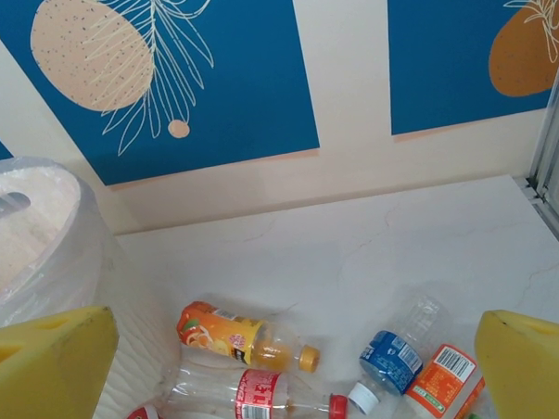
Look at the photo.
The camera is staying still. Which way should the white cap near (x=364, y=399) move so it's centred from side to side in the photo?
left
Should the gripper translate right or left in the image frame to increase separation from the orange cap near (x=310, y=359)?
left
In the camera frame, which vertical direction should the end effector take to move away from the orange cap near (x=310, y=359): up or down?
up
